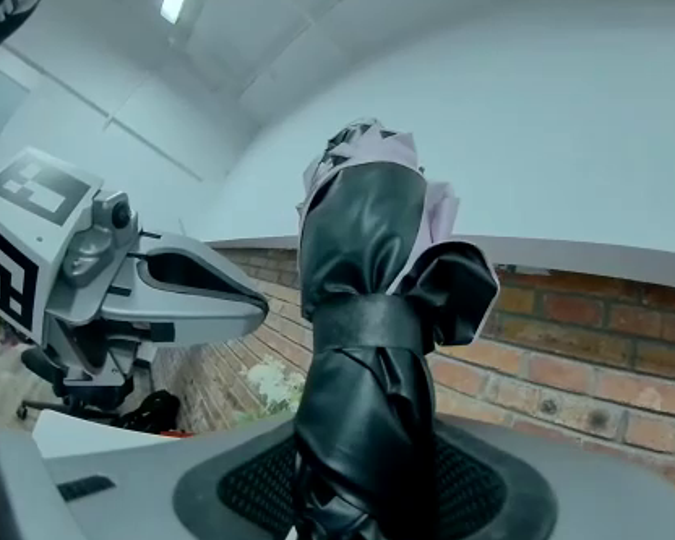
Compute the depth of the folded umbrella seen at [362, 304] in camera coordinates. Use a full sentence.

Seen from the camera, the folded umbrella seen at [362, 304] lies at a depth of 9.2 centimeters.

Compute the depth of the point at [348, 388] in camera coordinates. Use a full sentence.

Seen from the camera, the point at [348, 388] lies at a depth of 7.8 centimeters.

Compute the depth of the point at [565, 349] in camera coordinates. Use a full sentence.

Seen from the camera, the point at [565, 349] lies at a depth of 28.7 centimeters.

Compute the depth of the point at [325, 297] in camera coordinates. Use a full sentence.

Seen from the camera, the point at [325, 297] lies at a depth of 9.9 centimeters.

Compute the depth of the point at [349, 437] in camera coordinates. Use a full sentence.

Seen from the camera, the point at [349, 437] lies at a depth of 6.9 centimeters.

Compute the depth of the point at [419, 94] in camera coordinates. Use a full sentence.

Seen from the camera, the point at [419, 94] lies at a depth of 70.5 centimeters.

